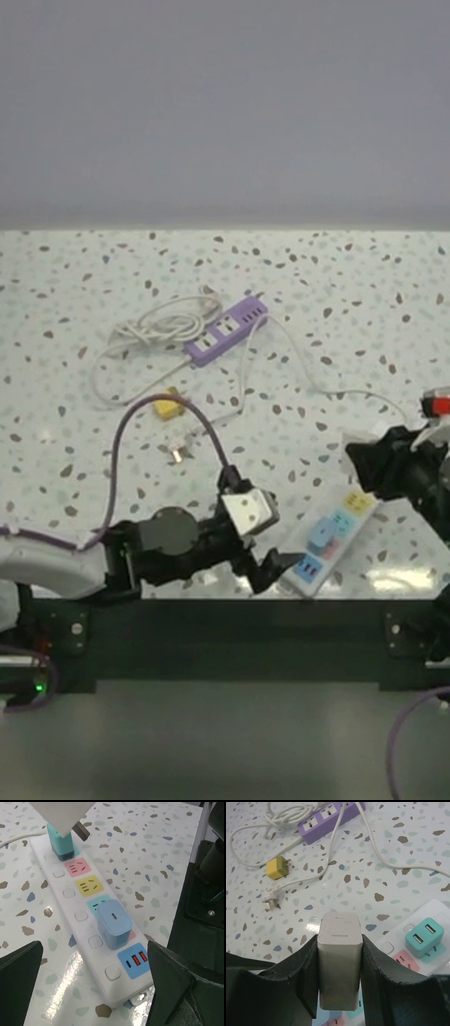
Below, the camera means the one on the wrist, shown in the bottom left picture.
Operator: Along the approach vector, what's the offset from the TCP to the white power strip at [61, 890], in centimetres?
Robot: 11.9 centimetres
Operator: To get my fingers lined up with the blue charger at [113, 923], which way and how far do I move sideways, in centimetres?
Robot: 1.9 centimetres to the right
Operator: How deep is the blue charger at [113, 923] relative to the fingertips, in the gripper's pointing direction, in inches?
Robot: 1.5 inches
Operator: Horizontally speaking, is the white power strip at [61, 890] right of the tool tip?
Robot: no
